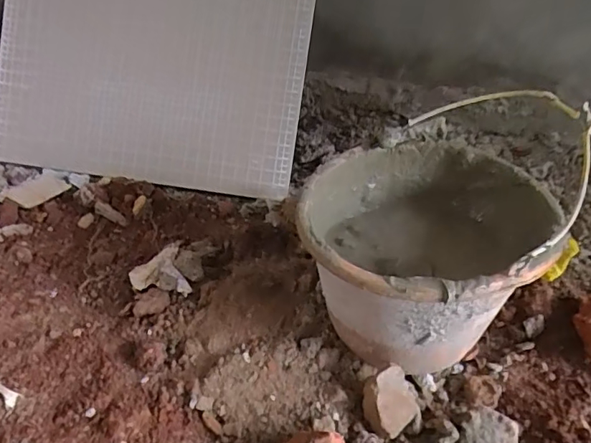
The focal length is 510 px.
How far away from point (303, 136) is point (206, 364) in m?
0.635

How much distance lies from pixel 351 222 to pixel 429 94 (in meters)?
0.515

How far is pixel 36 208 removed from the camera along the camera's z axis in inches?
34.27

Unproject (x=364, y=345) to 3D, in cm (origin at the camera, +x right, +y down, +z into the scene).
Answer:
(8.0, 14.5, 59.9)

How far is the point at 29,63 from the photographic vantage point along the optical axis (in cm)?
99.3

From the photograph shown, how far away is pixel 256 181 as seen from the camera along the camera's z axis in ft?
3.213

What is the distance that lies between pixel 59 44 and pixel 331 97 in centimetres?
55.8

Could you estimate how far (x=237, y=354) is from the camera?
2.038ft

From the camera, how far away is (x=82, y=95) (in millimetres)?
997

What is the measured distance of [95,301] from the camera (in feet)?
2.349

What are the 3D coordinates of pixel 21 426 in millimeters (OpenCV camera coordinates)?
(-296, 221, 547)

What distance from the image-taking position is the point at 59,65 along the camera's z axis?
0.991 m

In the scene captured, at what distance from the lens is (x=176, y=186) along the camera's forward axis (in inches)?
38.20

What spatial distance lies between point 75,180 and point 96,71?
0.715 ft

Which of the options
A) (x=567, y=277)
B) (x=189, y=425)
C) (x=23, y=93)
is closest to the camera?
(x=189, y=425)

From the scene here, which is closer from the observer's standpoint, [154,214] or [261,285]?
[261,285]

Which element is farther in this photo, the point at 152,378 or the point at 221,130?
the point at 221,130

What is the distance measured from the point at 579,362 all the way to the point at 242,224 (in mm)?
522

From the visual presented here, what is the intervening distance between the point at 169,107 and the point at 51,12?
0.300 m

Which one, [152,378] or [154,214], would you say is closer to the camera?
[152,378]

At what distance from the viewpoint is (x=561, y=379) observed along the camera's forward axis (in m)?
0.625

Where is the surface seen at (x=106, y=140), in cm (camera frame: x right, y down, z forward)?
(-37.1, -15.8, 99.9)

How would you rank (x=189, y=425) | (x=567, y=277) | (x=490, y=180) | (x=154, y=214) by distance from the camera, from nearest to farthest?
(x=189, y=425) → (x=490, y=180) → (x=567, y=277) → (x=154, y=214)
